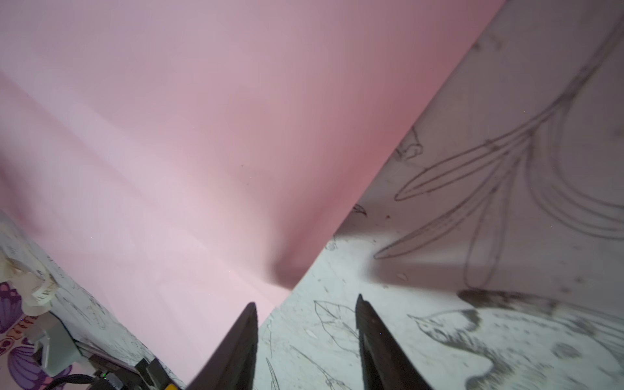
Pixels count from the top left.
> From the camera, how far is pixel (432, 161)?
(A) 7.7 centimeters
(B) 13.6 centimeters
(A) 7.7 centimeters
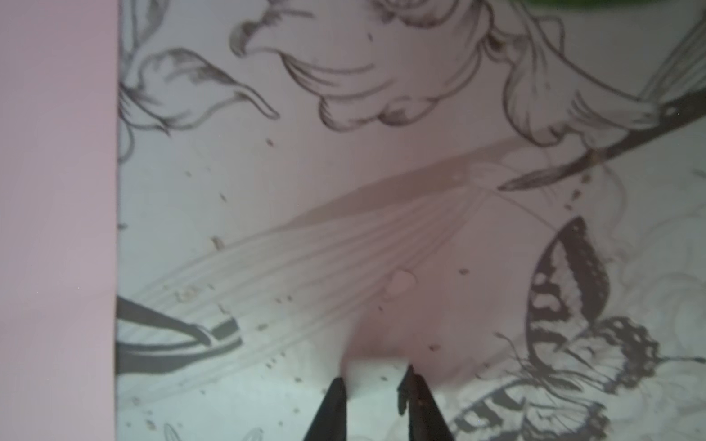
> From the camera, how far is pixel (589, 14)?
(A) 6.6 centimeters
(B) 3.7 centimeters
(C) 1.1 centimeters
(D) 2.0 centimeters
(A) 6.6 centimeters
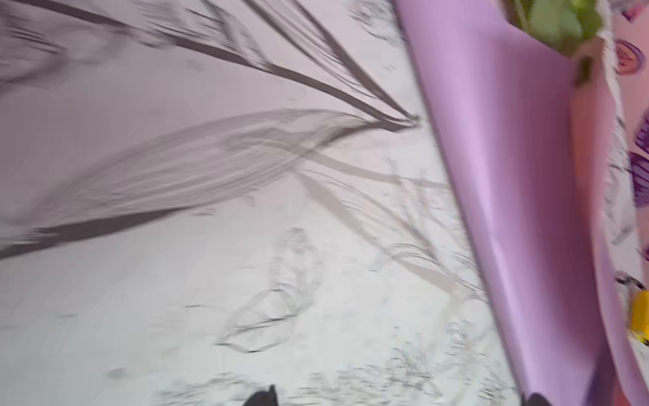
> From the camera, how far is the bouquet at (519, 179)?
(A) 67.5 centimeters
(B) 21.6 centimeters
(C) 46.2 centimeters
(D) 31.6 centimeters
(D) 31.6 centimeters
